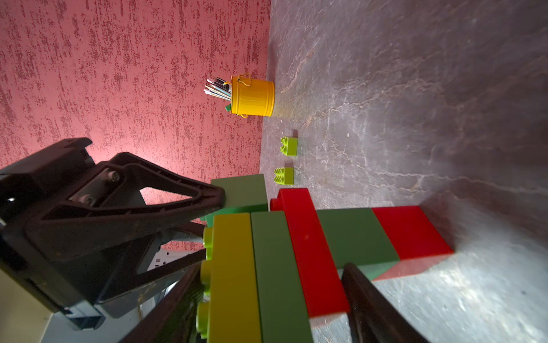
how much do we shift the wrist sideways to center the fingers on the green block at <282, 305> It comes to 0.4 cm to the right.
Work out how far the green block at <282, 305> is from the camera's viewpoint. 7.9 cm, roughly.
